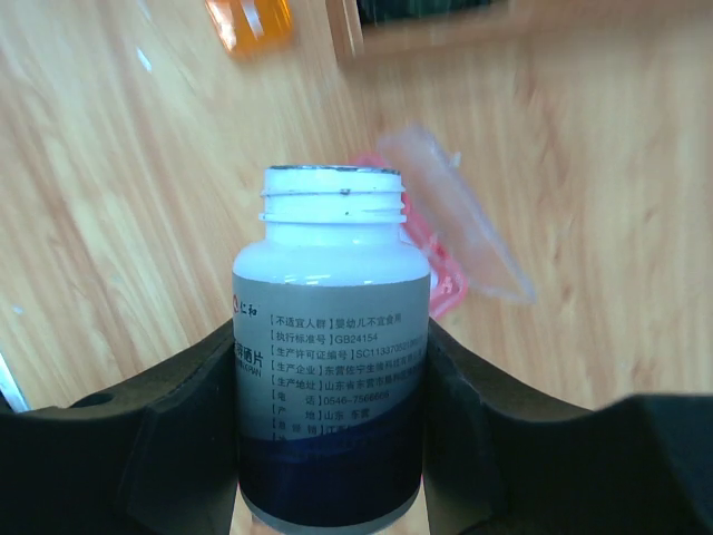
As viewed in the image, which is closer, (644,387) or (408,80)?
(408,80)

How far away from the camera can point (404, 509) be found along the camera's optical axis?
10.5 centimetres

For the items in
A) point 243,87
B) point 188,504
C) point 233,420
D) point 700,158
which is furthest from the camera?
point 700,158

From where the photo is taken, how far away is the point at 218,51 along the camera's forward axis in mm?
244

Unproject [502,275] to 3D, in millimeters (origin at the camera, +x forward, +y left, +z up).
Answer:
(304, -105, -8)

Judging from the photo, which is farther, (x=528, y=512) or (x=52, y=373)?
(x=52, y=373)

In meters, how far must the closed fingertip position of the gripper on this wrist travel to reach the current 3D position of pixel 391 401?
0.056

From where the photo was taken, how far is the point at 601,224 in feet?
1.010

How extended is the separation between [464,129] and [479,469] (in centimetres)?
24.8

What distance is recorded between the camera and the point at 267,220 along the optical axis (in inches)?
3.95

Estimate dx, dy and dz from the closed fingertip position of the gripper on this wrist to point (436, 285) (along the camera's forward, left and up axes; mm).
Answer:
(138, -61, 6)

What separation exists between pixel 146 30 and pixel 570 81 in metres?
0.261

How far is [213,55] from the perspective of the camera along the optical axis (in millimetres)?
244

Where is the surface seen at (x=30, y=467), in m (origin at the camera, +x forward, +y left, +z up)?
(0.047, 0.036, -0.022)

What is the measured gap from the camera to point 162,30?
23.8 cm

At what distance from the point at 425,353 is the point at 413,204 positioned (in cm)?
18.1

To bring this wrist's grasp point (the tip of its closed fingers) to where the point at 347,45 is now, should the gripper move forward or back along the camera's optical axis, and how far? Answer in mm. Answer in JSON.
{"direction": "forward", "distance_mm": 66}

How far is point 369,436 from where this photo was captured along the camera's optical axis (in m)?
0.094

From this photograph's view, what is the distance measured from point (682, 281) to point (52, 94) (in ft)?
1.449

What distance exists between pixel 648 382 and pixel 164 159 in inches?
15.48

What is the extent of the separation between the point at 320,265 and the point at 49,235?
9.20 inches

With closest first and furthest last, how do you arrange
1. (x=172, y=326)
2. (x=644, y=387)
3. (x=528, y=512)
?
(x=528, y=512) → (x=172, y=326) → (x=644, y=387)

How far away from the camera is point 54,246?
252mm

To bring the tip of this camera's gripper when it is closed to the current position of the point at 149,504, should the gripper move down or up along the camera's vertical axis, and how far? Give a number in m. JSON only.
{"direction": "down", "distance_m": 0.019}

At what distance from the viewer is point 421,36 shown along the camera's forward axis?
0.707ft

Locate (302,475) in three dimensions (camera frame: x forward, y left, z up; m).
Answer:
(0.094, 0.011, -0.046)

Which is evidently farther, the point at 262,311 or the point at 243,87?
the point at 243,87
